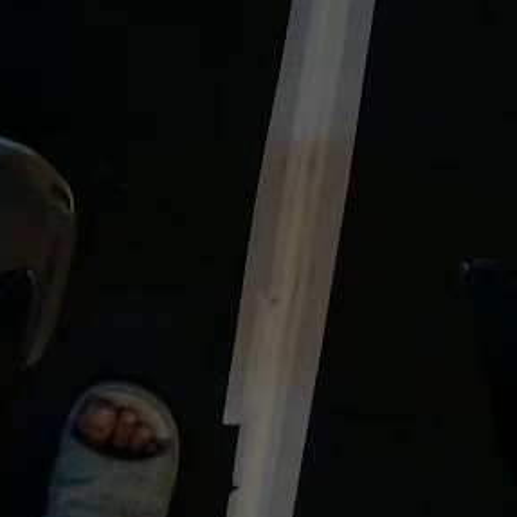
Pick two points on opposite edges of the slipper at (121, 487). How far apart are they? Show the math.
Actual span ≈ 9.6 cm
Endpoints: (55, 469), (167, 501)
Apparent span = √((167 − 55)² + (501 − 469)²) = 116 px
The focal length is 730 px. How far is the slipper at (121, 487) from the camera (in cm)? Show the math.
Depth = focal length × actual span ÷ apparent span = 730 × 9.6 ÷ 116 = 60.4 cm
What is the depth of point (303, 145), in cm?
57.9
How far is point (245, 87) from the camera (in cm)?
57.3
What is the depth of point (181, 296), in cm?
58.4
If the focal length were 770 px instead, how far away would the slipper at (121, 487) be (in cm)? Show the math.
Depth = focal length × actual span ÷ apparent span = 770 × 9.6 ÷ 116 = 63.7 cm
